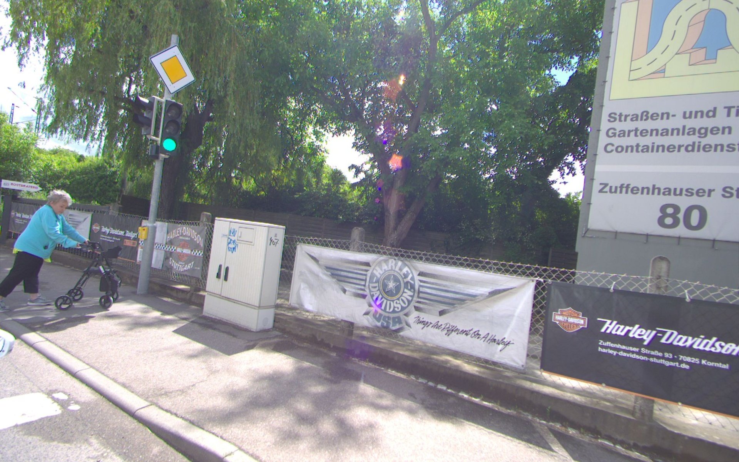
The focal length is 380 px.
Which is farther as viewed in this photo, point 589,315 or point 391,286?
point 391,286

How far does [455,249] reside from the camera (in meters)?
15.2

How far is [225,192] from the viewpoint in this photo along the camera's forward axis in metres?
18.6

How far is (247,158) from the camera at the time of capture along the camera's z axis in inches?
610

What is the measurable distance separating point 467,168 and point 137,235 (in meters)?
10.4

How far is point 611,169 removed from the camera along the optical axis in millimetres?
7753

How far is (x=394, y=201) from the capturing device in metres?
14.6

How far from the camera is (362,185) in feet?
58.0

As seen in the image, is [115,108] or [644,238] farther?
[115,108]

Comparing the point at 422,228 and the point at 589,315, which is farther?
the point at 422,228

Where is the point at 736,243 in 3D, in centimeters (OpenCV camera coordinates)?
(643, 3, 669)

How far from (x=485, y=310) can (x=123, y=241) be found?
710 cm

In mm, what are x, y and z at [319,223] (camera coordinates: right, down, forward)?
(-2298, -782, 16843)

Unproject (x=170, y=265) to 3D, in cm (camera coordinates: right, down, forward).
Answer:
(-347, 40, 656)

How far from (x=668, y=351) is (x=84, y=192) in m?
34.9

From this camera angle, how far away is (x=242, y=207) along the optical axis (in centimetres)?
2063

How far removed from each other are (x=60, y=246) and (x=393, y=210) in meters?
10.9

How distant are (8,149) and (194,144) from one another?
16758 millimetres

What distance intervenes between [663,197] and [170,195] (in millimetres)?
17927

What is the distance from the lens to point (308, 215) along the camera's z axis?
57.9ft

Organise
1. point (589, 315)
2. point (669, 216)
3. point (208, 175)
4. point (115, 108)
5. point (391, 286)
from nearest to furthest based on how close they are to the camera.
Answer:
point (589, 315), point (391, 286), point (669, 216), point (115, 108), point (208, 175)

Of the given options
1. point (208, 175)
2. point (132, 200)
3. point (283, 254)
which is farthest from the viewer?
point (208, 175)

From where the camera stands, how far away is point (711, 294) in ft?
22.3
